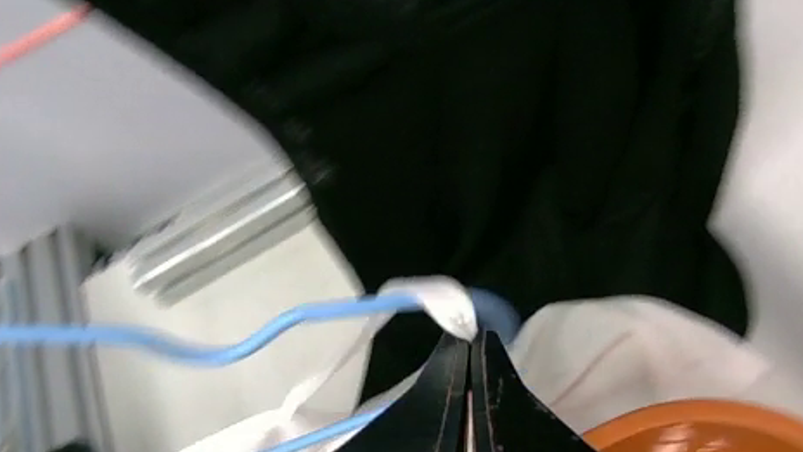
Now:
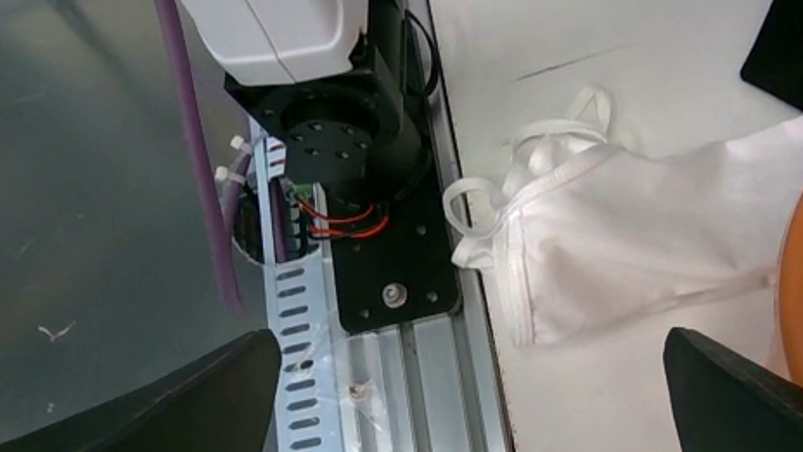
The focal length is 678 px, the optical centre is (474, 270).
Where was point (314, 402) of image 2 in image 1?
out of view
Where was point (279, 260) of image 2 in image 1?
out of view
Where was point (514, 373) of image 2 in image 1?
out of view
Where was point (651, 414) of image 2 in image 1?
out of view
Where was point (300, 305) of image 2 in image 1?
out of view
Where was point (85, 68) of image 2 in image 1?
out of view
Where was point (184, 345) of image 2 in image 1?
out of view
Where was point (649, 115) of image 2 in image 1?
out of view
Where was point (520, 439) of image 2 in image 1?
out of view
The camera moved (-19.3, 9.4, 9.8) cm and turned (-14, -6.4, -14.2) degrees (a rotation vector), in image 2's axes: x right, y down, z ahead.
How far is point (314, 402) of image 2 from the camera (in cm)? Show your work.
Match in image 1: out of view, so can't triangulate
Depth by eye ~ 37.7 cm
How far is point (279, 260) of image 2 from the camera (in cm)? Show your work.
Match in image 1: out of view, so can't triangulate
Depth by eye ~ 40.9 cm
